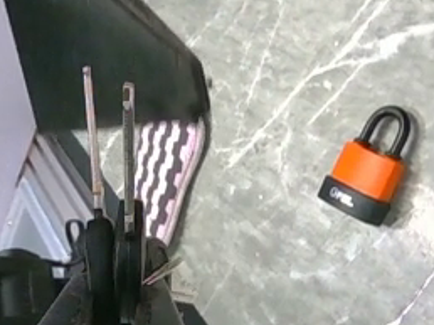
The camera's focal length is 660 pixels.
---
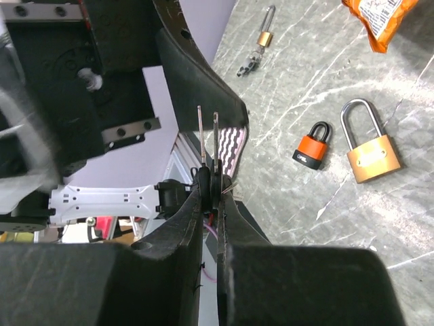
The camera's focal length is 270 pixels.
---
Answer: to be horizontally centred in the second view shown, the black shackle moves left.
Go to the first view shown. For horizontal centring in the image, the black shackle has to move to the left.
